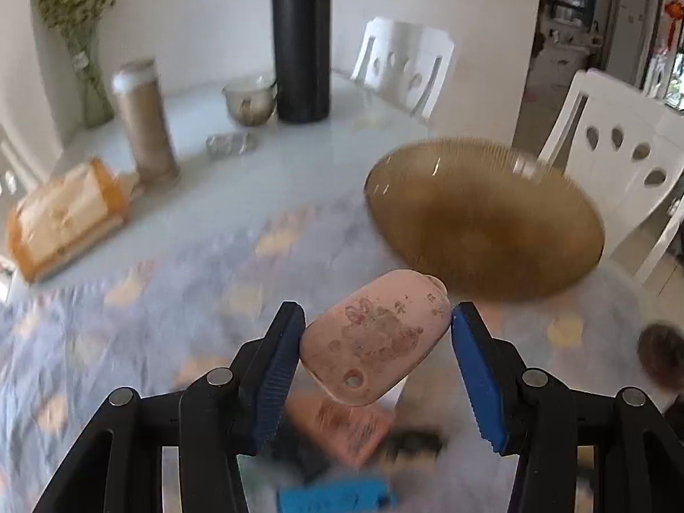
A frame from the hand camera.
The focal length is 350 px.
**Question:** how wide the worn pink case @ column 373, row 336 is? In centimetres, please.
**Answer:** approx. 3.2 centimetres

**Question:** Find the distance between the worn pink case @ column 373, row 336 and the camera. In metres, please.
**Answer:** approx. 0.110 metres

